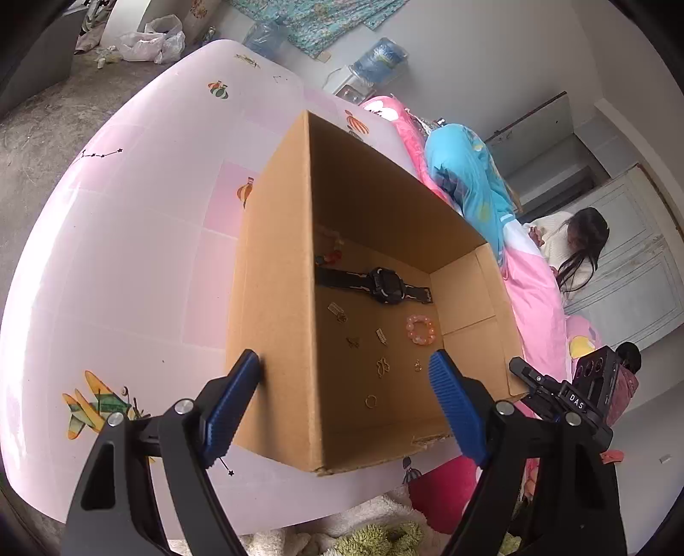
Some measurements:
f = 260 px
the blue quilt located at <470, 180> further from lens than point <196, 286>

yes

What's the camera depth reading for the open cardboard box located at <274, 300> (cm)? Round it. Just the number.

12

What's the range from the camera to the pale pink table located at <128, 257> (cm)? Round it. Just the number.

14

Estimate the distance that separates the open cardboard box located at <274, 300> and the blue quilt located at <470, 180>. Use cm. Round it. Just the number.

57

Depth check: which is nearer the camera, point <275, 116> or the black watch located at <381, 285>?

black watch located at <381, 285>

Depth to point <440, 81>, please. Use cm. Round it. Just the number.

154

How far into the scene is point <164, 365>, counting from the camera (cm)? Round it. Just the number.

13

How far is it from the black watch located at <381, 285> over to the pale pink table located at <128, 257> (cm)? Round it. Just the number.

23

